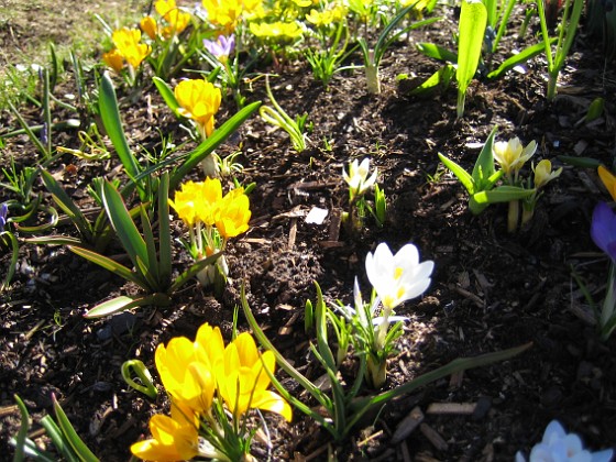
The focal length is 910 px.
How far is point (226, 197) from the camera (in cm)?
72.8
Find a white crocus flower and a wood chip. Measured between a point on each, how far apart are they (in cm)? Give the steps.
White crocus flower: pixel (396, 279), depth ≈ 65.3 cm
Wood chip: pixel (452, 408), depth ≈ 66.2 cm
Difference in the image plane ≈ 10.2 cm
Depth difference = 66.2 − 65.3 = 0.9 cm
Total distance = √(difference in the image plane² + depth difference²) = √(10.2² + 0.9²) = 10.2 cm
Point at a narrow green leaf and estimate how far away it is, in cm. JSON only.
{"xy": [433, 376], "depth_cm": 62.0}
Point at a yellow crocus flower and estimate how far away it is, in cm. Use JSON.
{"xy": [249, 380], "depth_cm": 59.6}
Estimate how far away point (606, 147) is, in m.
0.811
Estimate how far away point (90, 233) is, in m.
0.824
